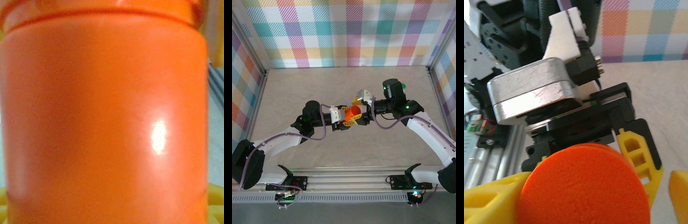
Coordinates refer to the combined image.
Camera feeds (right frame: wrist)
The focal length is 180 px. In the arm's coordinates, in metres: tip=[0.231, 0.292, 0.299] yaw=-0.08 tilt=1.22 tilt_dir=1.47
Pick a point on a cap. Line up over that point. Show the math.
Cap: pixel (585, 187)
Where the gripper would land: (601, 181)
Error right in the picture ≈ -0.007 m
Error up in the picture ≈ -0.013 m
Picture right, in the arm's axes = (cos(yaw), sin(yaw)) = (cos(-0.08), sin(-0.08)) = (0.997, -0.080)
Picture up, in the arm's axes = (-sin(yaw), cos(yaw)) = (0.080, 0.997)
Move = error right × picture right + error up × picture up = -0.007 × (0.997, -0.080) + (-0.013) × (0.080, 0.997) = (-0.008, -0.012) m
Goal = tip + move = (0.231, 0.292) + (-0.008, -0.012) = (0.223, 0.280) m
Length of the move = √((-0.008)² + (-0.012)²) = 0.014 m
Lined up already (within 0.02 m)? 0.014 < 0.02, so yes
